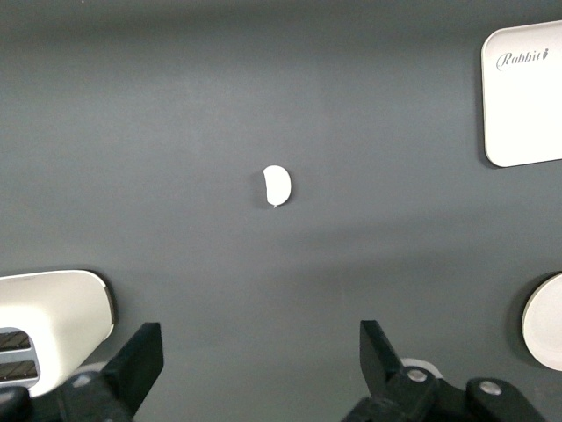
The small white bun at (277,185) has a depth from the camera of 54.6 centimetres.
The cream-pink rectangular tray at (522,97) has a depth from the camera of 56.6 centimetres.
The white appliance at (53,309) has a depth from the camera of 45.0 centimetres.
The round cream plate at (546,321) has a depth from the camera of 63.2 centimetres.
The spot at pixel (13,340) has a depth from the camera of 43.9 centimetres.
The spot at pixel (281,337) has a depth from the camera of 62.1 centimetres.
